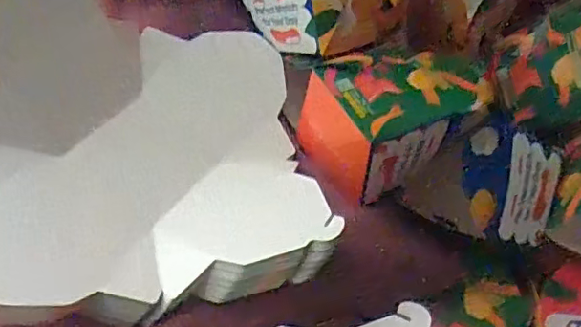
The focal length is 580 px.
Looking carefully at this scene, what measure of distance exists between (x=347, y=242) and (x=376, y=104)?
0.118m

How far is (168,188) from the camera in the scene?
1.422 ft

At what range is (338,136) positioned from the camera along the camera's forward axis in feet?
1.548

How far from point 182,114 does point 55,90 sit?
0.099m

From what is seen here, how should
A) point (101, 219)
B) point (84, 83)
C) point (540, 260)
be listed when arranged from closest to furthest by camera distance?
1. point (101, 219)
2. point (84, 83)
3. point (540, 260)

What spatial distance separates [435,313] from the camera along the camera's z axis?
481mm

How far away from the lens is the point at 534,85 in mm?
525

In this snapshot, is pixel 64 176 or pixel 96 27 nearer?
pixel 64 176

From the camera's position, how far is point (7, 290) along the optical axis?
33.6 cm

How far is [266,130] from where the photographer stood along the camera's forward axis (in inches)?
19.13

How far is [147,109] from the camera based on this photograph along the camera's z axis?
1.526ft

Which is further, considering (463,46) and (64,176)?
(463,46)

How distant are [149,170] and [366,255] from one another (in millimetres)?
185

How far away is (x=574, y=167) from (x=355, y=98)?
224mm

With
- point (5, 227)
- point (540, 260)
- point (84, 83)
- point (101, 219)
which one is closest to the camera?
point (5, 227)

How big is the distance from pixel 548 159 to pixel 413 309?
17.9 centimetres

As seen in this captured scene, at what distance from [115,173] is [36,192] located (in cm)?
5.7

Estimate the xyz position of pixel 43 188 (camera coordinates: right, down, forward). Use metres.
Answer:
(-0.168, 0.017, 0.391)

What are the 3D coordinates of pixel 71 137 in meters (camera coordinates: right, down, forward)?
(-0.162, -0.019, 0.424)

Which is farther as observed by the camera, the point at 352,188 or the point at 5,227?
the point at 352,188

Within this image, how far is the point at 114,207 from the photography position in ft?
1.341

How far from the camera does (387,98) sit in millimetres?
425

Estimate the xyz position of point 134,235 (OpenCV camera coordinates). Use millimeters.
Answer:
(-109, 50, 400)
